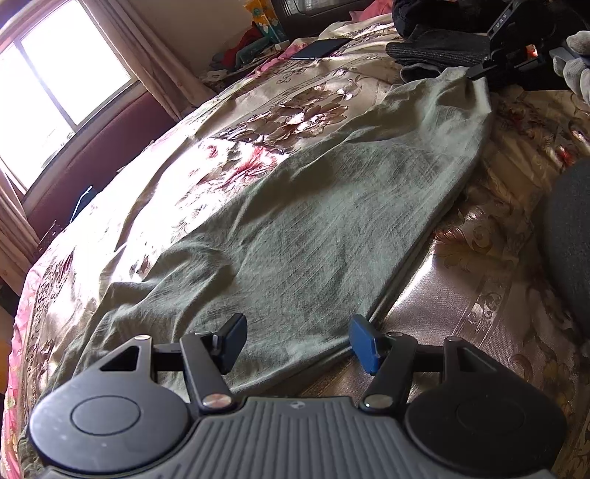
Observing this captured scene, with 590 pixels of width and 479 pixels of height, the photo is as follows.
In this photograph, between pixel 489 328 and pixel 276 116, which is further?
pixel 276 116

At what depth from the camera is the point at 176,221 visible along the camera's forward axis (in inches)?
12.93

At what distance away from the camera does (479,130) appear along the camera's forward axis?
0.610ft

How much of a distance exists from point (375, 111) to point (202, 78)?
6.649ft

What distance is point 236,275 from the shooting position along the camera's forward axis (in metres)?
0.212

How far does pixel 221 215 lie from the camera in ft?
0.831

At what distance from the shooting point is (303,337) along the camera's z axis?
15.9 cm

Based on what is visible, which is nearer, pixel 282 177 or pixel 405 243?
pixel 405 243

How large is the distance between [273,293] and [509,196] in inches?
7.55

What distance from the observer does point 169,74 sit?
1546 millimetres

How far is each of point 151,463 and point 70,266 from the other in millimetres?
670

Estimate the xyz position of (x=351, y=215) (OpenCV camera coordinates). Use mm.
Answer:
(42, -30, 200)

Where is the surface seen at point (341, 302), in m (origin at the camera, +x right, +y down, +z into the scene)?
(0.028, 0.028, 0.163)

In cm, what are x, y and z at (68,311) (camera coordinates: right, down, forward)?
(-38.2, 9.4, 33.6)

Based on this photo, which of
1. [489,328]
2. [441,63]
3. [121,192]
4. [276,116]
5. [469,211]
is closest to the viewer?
[489,328]

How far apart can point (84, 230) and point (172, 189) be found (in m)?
0.459

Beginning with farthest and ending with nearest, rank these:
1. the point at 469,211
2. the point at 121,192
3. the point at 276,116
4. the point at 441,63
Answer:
the point at 121,192, the point at 276,116, the point at 441,63, the point at 469,211

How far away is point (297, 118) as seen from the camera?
0.376 m

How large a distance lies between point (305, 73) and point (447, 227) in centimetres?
59.6

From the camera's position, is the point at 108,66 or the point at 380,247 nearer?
the point at 380,247

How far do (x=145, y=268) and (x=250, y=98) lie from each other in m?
0.519

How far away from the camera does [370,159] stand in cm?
23.0

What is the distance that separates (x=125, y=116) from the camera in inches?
62.49
